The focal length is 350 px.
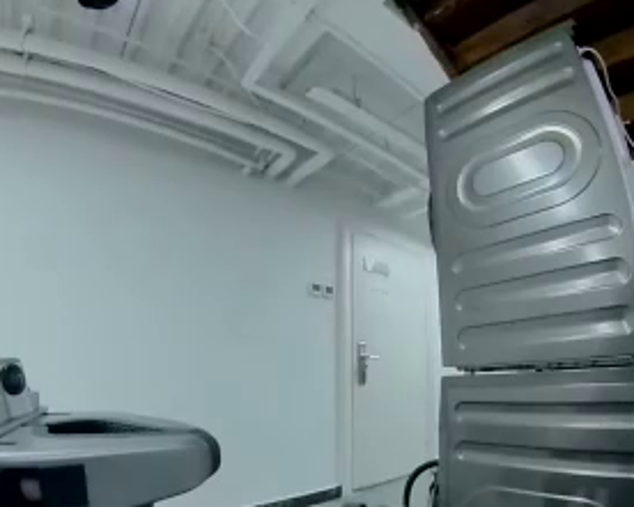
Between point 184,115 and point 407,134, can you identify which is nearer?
point 184,115

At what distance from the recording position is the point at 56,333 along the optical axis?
5.215ft

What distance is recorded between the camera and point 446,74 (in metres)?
1.673

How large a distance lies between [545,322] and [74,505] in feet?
2.586

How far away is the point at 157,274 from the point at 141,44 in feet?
4.353

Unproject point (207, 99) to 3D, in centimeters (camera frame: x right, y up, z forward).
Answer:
(-63.4, 90.5, 200.0)

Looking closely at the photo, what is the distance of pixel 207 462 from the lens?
0.129m

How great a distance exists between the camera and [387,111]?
237.5 cm

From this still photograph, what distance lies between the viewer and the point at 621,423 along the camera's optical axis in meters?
0.445

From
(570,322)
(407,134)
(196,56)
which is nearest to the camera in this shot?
(570,322)

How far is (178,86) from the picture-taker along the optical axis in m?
1.913

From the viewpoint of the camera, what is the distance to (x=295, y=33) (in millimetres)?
1649

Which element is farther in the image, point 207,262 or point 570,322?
point 207,262

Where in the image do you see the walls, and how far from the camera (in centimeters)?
(79,264), 176.2 centimeters

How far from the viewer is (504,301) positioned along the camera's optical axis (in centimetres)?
72.2

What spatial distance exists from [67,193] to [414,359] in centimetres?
284.5

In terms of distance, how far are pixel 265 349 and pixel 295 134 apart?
1413 mm

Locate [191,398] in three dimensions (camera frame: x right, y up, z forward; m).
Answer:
(-0.744, -0.808, 1.845)
